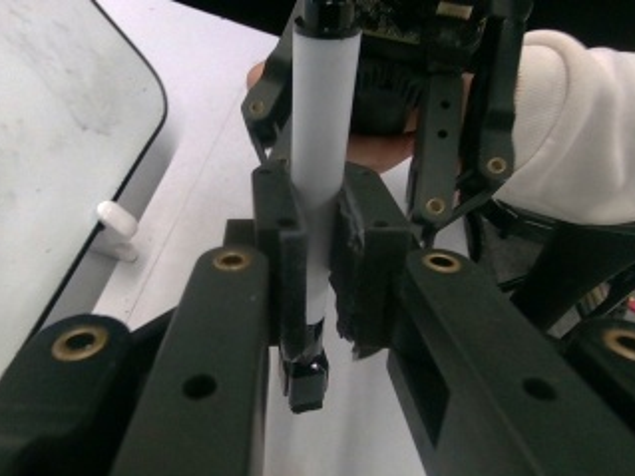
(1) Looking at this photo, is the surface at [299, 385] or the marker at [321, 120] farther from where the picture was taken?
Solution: The surface at [299, 385]
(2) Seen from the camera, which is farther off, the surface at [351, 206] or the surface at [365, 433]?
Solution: The surface at [365, 433]
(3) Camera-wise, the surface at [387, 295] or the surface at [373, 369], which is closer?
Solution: The surface at [387, 295]
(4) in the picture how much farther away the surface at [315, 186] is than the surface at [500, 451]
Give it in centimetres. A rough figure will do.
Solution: 5 cm
